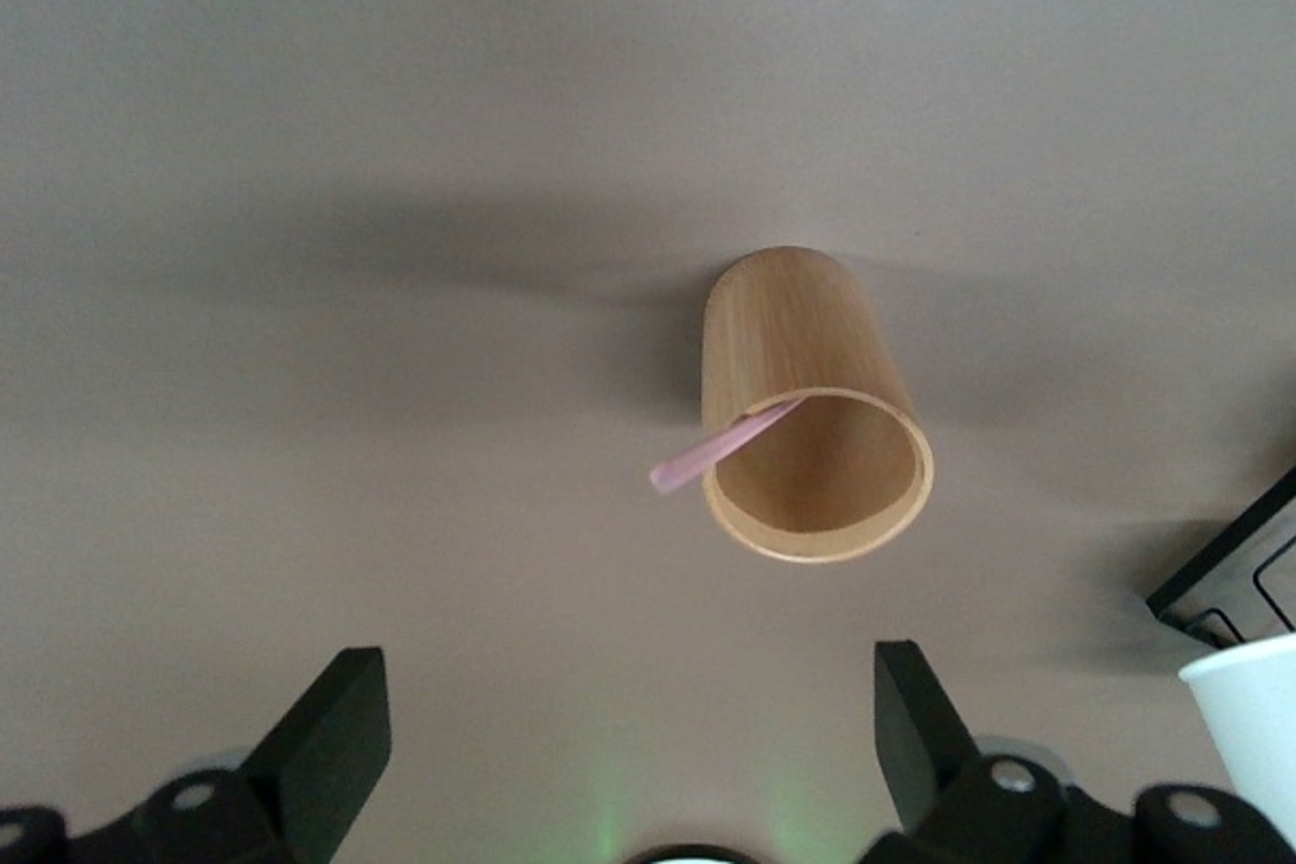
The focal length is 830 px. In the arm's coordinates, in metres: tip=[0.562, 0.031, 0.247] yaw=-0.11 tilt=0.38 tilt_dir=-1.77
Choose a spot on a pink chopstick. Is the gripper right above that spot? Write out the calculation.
Pink chopstick: at (687, 467)
Where the gripper would land: (677, 229)
Error right in the picture ≈ 0.008 m
Error up in the picture ≈ -0.009 m
Picture right, in the arm's axes = (cos(yaw), sin(yaw)) = (cos(-0.11), sin(-0.11)) = (0.994, -0.110)
Picture up, in the arm's axes = (-sin(yaw), cos(yaw)) = (0.110, 0.994)
Move = error right · picture right + error up · picture up = 0.008 · (0.994, -0.110) + (-0.009) · (0.110, 0.994) = (0.007, -0.010) m
Goal = tip + move = (0.562, 0.031) + (0.007, -0.010) = (0.569, 0.021) m
Distance to move = √(0.007² + (-0.010)²) = 0.012 m
Lined up (within 0.02 m)? 0.012 < 0.02, so yes
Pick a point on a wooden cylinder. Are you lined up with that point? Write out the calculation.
Wooden cylinder: at (828, 484)
Where the gripper would land: (677, 229)
Error right in the picture ≈ 0.063 m
Error up in the picture ≈ -0.080 m
Picture right, in the arm's axes = (cos(yaw), sin(yaw)) = (cos(-0.11), sin(-0.11)) = (0.994, -0.110)
Picture up, in the arm's axes = (-sin(yaw), cos(yaw)) = (0.110, 0.994)
Move = error right · picture right + error up · picture up = 0.063 · (0.994, -0.110) + (-0.080) · (0.110, 0.994) = (0.054, -0.086) m
Goal = tip + move = (0.562, 0.031) + (0.054, -0.086) = (0.616, -0.055) m
Distance to move = √(0.054² + (-0.086)²) = 0.102 m
Lined up (within 0.02 m)? 0.102 ≥ 0.02, so no
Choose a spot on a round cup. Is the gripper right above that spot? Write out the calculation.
Round cup: at (1279, 702)
Where the gripper would land: (677, 229)
Error right in the picture ≈ 0.269 m
Error up in the picture ≈ -0.184 m
Picture right, in the arm's axes = (cos(yaw), sin(yaw)) = (cos(-0.11), sin(-0.11)) = (0.994, -0.110)
Picture up, in the arm's axes = (-sin(yaw), cos(yaw)) = (0.110, 0.994)
Move = error right · picture right + error up · picture up = 0.269 · (0.994, -0.110) + (-0.184) · (0.110, 0.994) = (0.247, -0.212) m
Goal = tip + move = (0.562, 0.031) + (0.247, -0.212) = (0.809, -0.181) m
Distance to move = √(0.247² + (-0.212)²) = 0.326 m
Lined up (within 0.02 m)? 0.326 ≥ 0.02, so no
